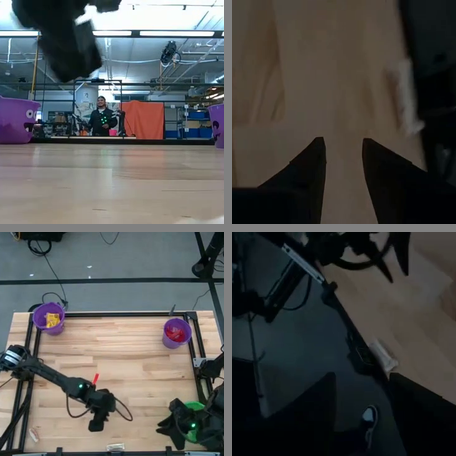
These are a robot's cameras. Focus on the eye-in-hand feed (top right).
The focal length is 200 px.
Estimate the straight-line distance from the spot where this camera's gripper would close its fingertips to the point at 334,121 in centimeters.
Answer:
8.7

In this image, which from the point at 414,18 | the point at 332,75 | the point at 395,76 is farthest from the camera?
the point at 414,18

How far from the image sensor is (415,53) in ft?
0.829

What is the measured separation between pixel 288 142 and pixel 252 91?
53 mm

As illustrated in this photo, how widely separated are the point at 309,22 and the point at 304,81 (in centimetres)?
6.2

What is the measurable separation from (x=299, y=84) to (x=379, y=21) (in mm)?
126

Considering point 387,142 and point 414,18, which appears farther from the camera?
point 414,18

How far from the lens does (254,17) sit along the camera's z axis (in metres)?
0.176

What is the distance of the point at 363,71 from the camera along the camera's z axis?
21.8cm

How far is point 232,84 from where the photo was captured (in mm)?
161

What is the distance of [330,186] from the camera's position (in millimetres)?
184

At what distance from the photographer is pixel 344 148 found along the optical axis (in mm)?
196

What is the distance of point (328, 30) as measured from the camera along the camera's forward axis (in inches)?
8.16

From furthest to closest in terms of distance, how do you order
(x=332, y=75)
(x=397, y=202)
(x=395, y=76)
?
(x=395, y=76), (x=332, y=75), (x=397, y=202)

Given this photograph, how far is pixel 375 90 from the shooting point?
0.728 feet

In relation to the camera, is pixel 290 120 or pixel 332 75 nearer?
pixel 290 120

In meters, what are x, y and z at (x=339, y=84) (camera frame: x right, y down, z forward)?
(-0.005, -0.028, 0.204)

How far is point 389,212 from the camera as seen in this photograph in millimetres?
74

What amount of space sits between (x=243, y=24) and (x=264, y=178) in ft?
0.442

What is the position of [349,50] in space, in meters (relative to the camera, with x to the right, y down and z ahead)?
(0.005, -0.065, 0.215)

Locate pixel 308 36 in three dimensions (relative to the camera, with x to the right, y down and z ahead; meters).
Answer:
(-0.036, -0.074, 0.196)

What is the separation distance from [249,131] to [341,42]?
127mm

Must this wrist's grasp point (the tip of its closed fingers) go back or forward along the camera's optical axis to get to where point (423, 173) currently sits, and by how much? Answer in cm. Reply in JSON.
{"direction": "back", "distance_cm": 3.9}

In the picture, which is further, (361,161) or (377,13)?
(377,13)

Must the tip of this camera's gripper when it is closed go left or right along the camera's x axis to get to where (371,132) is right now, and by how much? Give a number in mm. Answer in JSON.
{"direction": "right", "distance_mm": 26}

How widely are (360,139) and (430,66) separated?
13.3cm

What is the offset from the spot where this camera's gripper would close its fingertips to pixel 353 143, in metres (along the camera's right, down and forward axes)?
(0.007, 0.011, 0.091)
